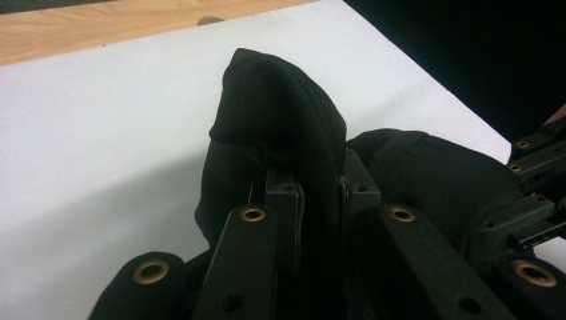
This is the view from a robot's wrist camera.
**Find the depth of the surface at 299,298.**
86 mm.

**Let me know the depth of the surface at 259,180.**
106 mm.

**Is the surface at 254,98 nearer to the camera than the surface at 498,230, or the other way round?**
The surface at 254,98.

**Which of the two, the surface at 162,106 or the surface at 38,138, is further from the camera?**
The surface at 162,106.

**What's the camera's distance to the surface at 59,256?**
189 mm.

**What is the true 3D distance from the surface at 59,256 to the surface at 38,138?**
100 mm.

**What's the 3D distance the surface at 299,298 to the surface at 259,180?**
41 mm.

